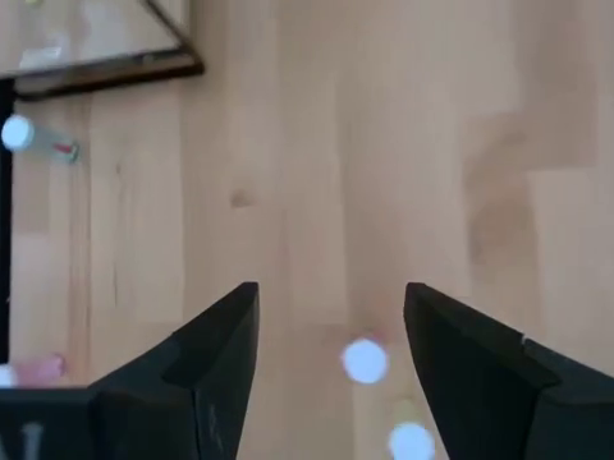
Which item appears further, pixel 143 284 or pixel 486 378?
pixel 143 284

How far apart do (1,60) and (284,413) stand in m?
0.40

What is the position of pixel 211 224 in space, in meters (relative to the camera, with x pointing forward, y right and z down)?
(0.360, -0.084, -0.005)

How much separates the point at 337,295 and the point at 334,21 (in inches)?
9.16

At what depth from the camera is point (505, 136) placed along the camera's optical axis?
0.32 meters

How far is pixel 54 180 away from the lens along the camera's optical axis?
0.39m

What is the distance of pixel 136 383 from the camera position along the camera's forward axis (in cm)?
5.6

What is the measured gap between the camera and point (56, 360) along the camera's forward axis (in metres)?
0.38

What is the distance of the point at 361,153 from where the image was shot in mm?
342

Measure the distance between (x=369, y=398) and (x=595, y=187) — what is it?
9.07 inches

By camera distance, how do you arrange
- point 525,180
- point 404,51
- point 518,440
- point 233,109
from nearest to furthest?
point 518,440, point 525,180, point 404,51, point 233,109

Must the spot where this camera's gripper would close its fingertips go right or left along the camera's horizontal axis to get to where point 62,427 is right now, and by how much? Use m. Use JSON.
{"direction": "left", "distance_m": 0.027}

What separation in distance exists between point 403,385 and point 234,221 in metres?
0.19

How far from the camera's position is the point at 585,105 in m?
0.31

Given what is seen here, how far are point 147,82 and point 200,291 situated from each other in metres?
0.20

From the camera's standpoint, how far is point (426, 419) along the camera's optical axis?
0.32 metres

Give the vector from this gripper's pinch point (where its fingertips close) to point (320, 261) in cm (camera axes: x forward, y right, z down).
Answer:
(23.1, 0.4, 0.7)

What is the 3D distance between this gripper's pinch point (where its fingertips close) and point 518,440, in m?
0.06

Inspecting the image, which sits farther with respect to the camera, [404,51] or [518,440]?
[404,51]

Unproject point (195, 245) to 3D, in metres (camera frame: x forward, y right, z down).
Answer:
(0.362, -0.099, 0.014)

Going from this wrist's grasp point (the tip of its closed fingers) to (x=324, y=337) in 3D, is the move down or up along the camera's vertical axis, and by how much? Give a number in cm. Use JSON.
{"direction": "down", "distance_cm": 6.9}

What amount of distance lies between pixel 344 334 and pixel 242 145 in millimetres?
182

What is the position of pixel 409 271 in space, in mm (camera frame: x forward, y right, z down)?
(328, 80, 32)

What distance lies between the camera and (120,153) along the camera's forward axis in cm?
38.2

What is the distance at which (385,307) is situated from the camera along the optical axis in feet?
1.08

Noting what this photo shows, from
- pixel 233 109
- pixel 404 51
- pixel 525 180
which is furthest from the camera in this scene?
pixel 233 109

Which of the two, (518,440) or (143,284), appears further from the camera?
(143,284)
